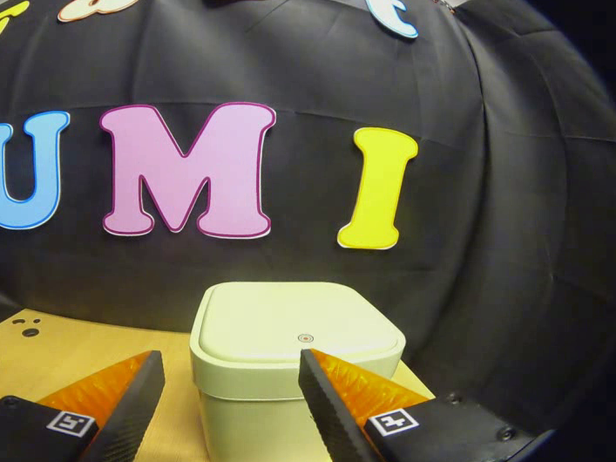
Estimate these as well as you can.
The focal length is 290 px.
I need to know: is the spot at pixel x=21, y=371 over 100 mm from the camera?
yes
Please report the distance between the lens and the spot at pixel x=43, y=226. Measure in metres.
About 0.422 m.
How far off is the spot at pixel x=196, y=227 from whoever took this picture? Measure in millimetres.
About 527 mm from the camera.
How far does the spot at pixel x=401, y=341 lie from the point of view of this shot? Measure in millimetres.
I'd say 239 mm.
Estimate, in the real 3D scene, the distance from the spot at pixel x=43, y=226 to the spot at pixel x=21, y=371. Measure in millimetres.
Roughly 410 mm in a straight line.
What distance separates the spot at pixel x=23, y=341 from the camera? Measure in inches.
Depth: 15.2 in.
